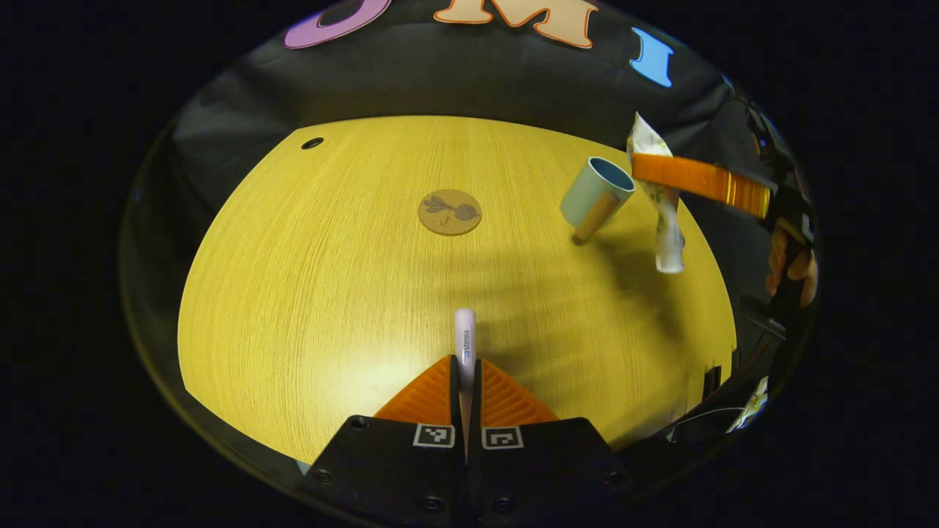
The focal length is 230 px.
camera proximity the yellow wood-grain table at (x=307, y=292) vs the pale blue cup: The yellow wood-grain table
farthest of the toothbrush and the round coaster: The round coaster
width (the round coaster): 80 mm
